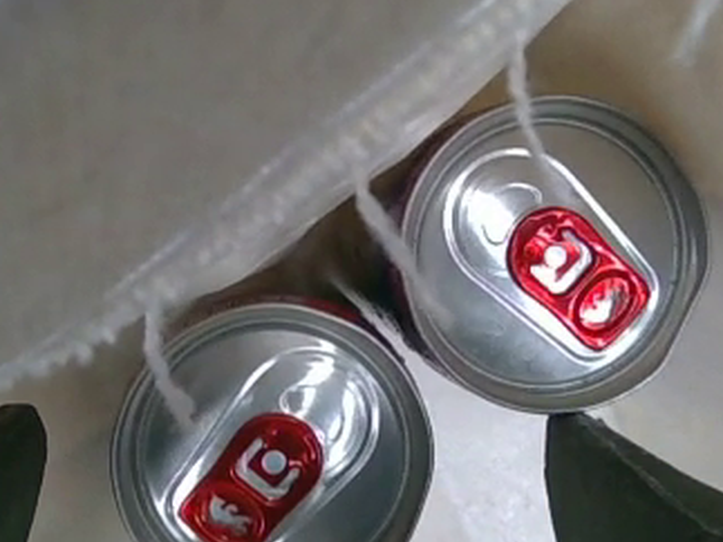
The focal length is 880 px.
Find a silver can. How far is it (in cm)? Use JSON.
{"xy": [271, 507], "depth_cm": 14.0}
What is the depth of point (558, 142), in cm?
13.8
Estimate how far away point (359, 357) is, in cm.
13.9
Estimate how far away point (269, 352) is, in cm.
13.7
